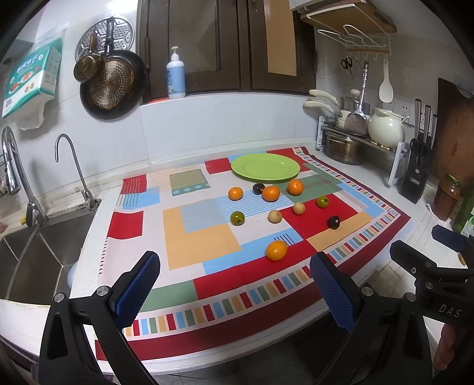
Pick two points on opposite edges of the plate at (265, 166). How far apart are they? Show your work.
True span ≈ 22.1 cm
Edges: (231, 166), (299, 167)
Span in the image = √((299 − 231)² + (167 − 166)²) = 68 px
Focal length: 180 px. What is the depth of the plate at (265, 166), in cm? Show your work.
Distance from the camera = focal length × true span ÷ span in the image = 180 × 22.1 ÷ 68 = 58.5 cm
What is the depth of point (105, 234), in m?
0.34
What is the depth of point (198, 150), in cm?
61.4
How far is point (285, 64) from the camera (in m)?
0.61
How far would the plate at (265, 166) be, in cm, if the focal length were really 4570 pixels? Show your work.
Distance from the camera = focal length × true span ÷ span in the image = 4570 × 22.1 ÷ 68 = 1485.2 cm
